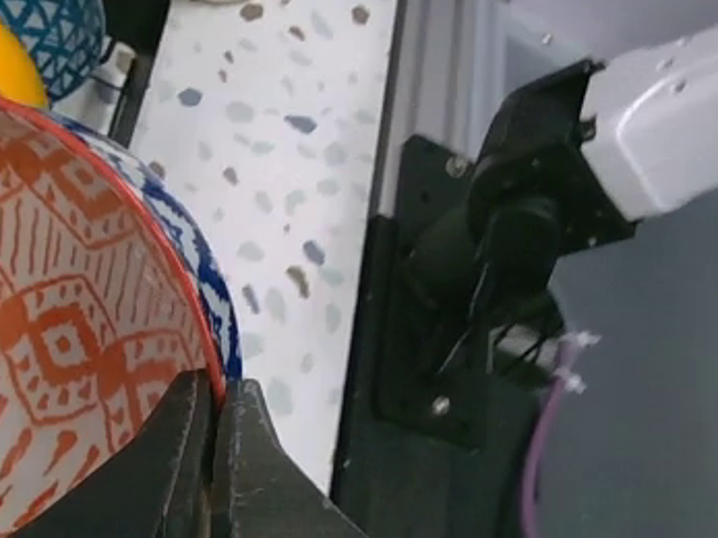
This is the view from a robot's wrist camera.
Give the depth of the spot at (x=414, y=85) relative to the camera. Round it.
57 cm

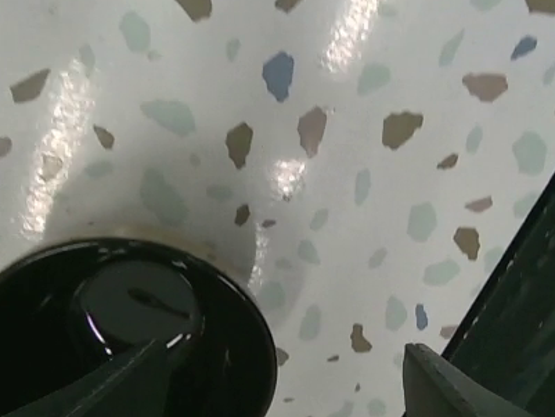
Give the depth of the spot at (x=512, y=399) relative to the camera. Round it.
29 cm

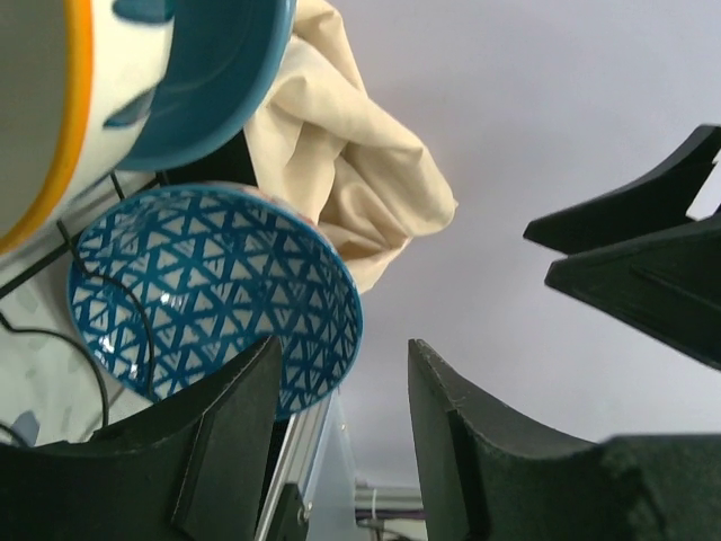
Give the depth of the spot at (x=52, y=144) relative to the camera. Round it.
6 cm

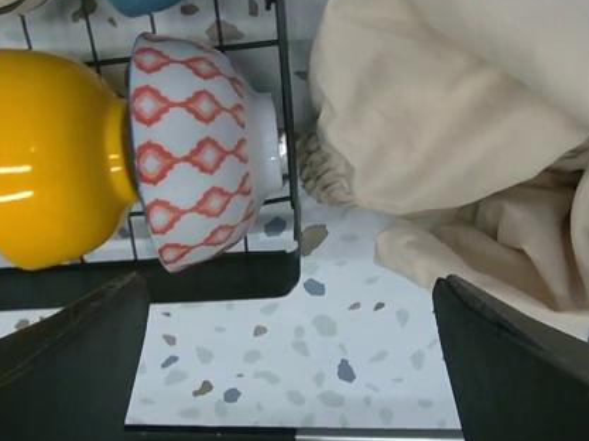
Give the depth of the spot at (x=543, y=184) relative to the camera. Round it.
30 cm

